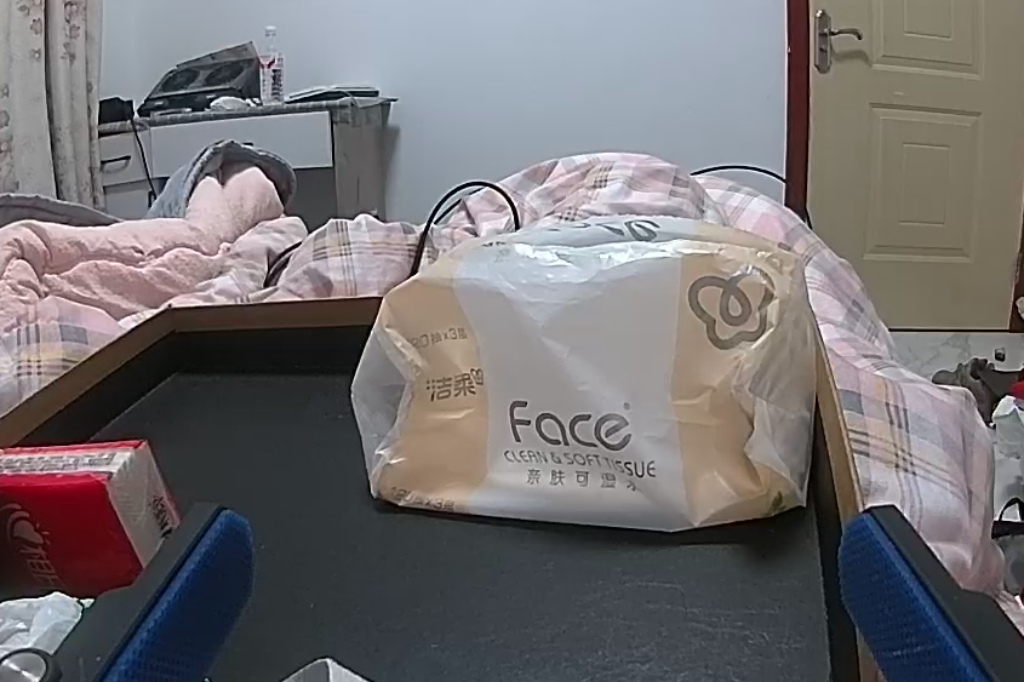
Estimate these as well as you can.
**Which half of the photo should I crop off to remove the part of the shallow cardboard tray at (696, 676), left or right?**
right

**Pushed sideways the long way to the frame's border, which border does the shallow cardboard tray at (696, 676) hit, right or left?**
left

